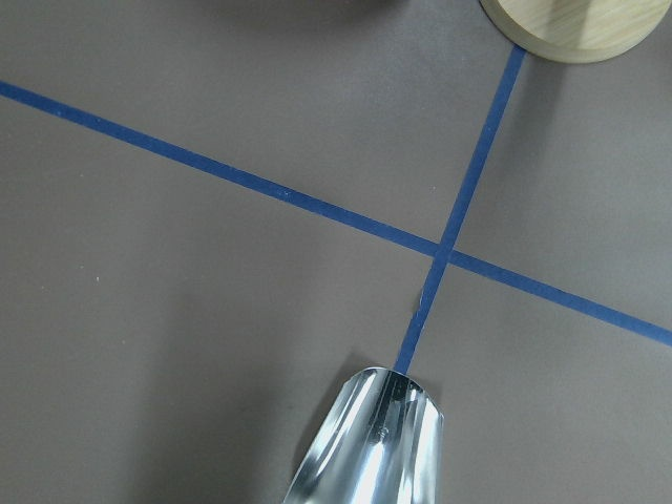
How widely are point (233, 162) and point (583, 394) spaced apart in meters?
0.294

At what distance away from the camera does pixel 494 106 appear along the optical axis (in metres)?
0.344

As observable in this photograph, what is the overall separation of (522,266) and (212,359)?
225 mm

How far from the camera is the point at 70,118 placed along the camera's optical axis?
338 mm

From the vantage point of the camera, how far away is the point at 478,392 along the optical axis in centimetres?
33.9

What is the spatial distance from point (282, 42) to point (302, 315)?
0.193 meters

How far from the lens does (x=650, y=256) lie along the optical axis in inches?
13.51

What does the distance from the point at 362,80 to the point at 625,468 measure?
1.081ft

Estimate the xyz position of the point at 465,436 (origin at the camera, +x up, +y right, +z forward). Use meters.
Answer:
(-0.129, 0.089, 0.337)

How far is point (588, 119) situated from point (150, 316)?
33.8 centimetres

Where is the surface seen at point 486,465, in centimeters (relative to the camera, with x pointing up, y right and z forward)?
(-15.0, 10.4, 33.7)

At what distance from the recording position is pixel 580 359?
0.340 metres

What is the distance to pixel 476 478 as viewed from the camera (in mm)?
337

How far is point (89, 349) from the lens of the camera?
1.094 feet

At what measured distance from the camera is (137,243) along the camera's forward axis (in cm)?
33.6

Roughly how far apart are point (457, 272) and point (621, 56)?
0.643 feet

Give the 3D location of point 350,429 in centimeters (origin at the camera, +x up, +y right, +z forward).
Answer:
(-11.6, 0.8, 31.4)

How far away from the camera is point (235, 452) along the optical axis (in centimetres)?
33.3
